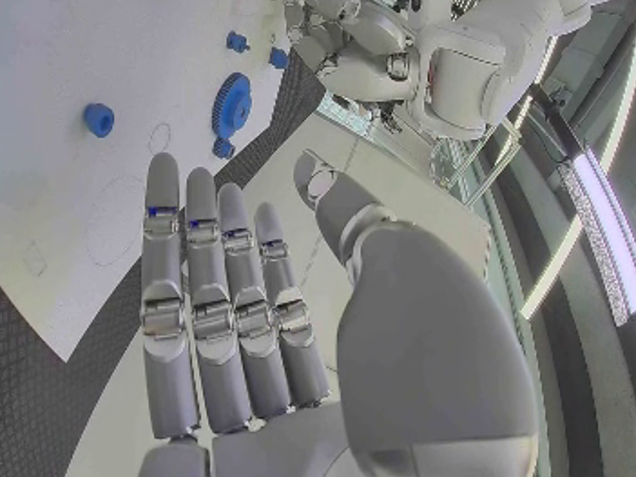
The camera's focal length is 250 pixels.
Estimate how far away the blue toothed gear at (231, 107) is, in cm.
24.1
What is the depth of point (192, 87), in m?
0.175
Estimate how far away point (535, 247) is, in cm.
203.7
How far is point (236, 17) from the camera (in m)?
0.176
